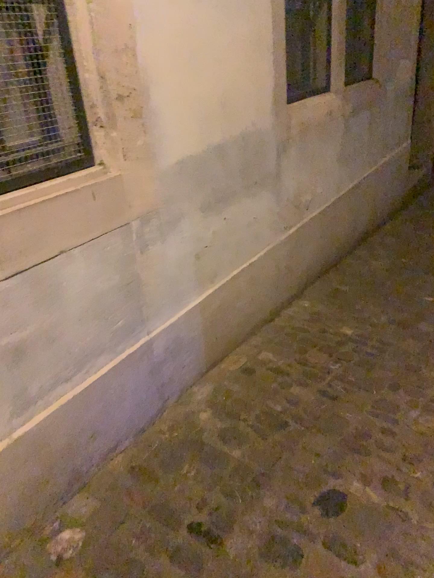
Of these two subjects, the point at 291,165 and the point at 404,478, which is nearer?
the point at 404,478

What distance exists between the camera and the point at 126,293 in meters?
1.62

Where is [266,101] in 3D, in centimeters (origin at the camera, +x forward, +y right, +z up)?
(220, 23, 83)

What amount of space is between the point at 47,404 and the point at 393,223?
11.8 ft

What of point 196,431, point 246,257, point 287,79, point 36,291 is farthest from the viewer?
point 287,79

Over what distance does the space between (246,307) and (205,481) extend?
0.94 m

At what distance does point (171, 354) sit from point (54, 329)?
0.60m

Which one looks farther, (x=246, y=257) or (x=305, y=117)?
(x=305, y=117)

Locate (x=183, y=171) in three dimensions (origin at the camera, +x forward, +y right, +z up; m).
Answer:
(1.77, -0.12, 0.41)

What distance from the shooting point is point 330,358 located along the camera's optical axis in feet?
7.31

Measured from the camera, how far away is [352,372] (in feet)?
6.96

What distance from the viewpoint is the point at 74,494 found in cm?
153

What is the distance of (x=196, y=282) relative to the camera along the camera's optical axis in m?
1.97

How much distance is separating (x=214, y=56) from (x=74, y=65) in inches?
25.1

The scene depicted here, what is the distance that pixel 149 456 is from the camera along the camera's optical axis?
5.54ft

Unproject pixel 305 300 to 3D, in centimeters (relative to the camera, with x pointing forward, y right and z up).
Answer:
(280, 52, -10)

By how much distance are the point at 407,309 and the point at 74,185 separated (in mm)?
2003

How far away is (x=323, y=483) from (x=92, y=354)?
853mm

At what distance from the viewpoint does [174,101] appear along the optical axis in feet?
5.42

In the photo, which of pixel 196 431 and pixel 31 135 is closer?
pixel 31 135

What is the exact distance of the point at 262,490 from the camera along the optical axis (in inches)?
61.0

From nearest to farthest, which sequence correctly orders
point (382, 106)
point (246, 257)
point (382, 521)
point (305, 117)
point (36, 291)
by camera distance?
point (36, 291)
point (382, 521)
point (246, 257)
point (305, 117)
point (382, 106)

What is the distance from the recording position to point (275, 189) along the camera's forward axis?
2.41 m
